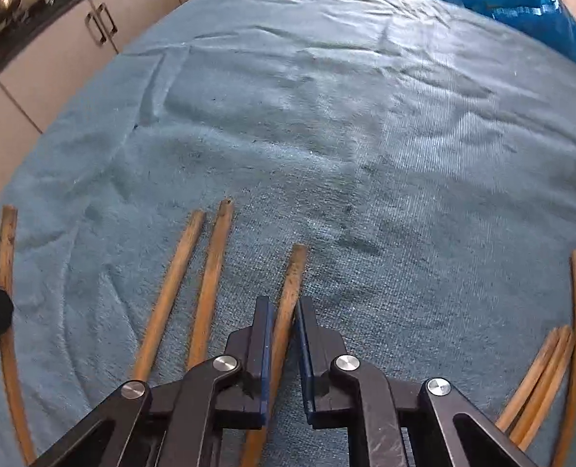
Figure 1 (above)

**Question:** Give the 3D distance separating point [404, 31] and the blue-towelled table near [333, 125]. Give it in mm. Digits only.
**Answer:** 161

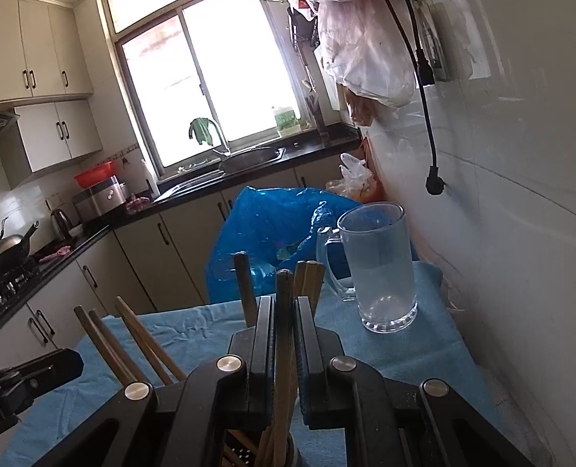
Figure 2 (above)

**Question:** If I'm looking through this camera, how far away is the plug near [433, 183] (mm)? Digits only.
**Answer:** 504

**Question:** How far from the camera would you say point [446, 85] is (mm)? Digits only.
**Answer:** 364

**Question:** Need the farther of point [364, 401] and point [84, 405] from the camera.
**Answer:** point [84, 405]

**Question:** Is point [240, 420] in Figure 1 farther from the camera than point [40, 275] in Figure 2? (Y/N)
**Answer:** N.

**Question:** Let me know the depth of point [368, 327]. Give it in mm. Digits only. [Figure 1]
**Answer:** 124

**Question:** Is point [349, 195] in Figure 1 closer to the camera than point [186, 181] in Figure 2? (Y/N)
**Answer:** Y.

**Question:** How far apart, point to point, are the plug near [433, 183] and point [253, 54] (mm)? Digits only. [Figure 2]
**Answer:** 1692

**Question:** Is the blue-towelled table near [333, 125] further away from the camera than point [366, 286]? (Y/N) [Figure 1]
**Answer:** Y.

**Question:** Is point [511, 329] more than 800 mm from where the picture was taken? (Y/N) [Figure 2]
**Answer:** N.

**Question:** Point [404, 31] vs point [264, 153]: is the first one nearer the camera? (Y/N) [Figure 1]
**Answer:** N.

